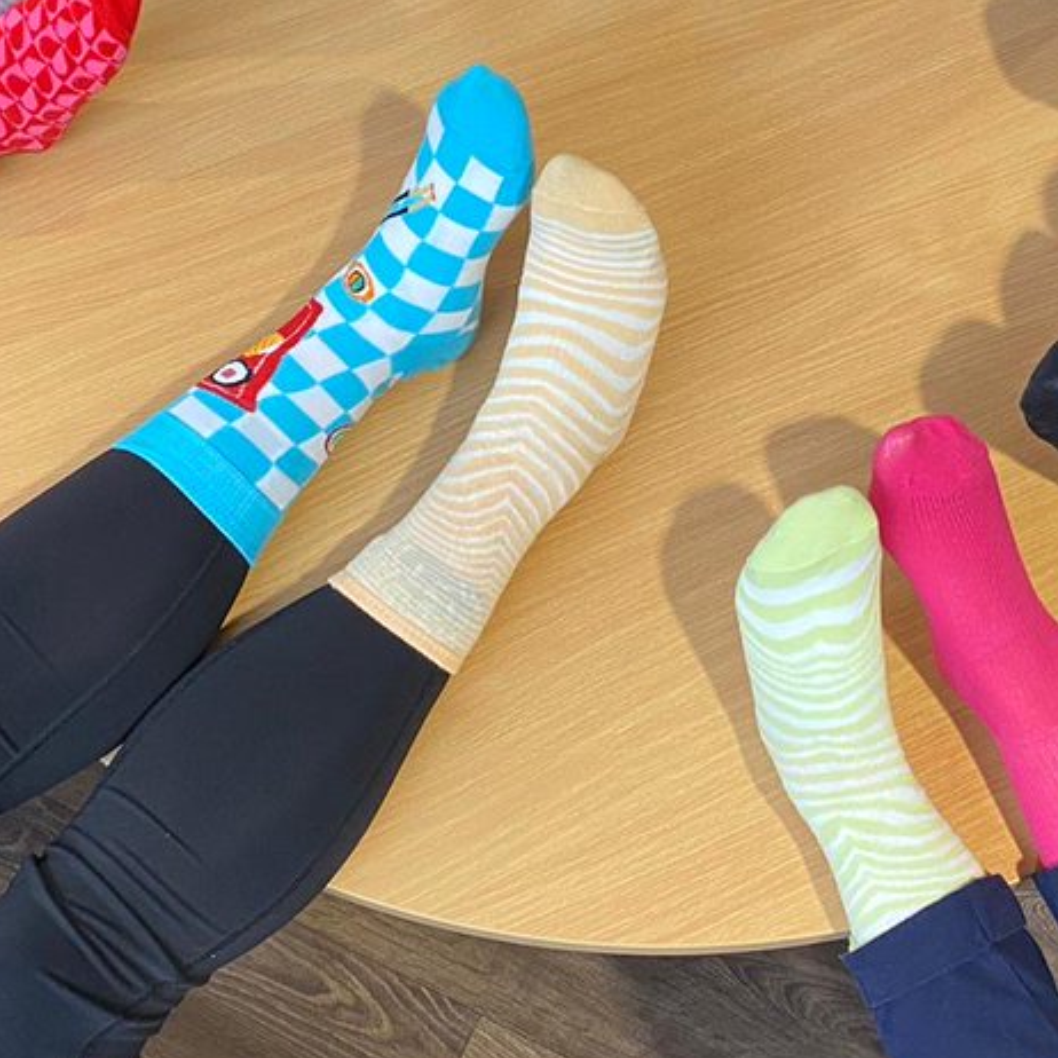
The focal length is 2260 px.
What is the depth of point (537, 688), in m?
1.372
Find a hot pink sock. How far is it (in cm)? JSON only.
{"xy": [1006, 642], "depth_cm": 133.7}
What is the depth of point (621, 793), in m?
1.345
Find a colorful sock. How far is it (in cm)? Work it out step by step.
Pixel: (525, 415)
Endpoints: (415, 646), (635, 195)
Size in the image = sqrt((635 - 415)^2 + (646 - 195)^2) = 502 px
Real size ≈ 30.8 cm
Distance from the camera = focal length * real size / size in the image = 2260 * 30.8 / 502 = 138.7 cm
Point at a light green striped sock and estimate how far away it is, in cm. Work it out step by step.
Pixel: (839, 711)
Endpoints: (788, 511), (894, 924)
Size in the image = sqrt((894 - 788)^2 + (924 - 511)^2) = 426 px
Real size ≈ 24.6 cm
Distance from the camera = focal length * real size / size in the image = 2260 * 24.6 / 426 = 130.5 cm
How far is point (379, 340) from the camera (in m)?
1.407
